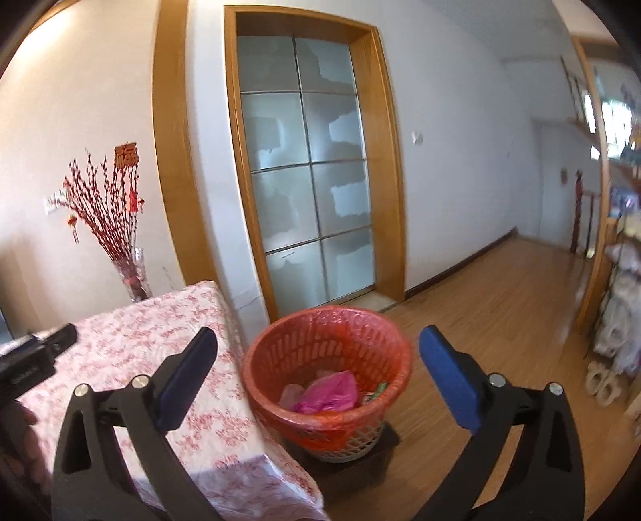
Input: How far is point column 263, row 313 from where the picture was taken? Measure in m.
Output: 1.300m
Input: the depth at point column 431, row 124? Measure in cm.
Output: 155.0cm
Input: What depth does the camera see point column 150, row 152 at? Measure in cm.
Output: 81.2cm
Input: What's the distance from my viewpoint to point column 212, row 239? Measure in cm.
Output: 107.5cm
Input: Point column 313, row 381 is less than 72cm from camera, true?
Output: yep
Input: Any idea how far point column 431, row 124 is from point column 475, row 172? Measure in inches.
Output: 33.0in
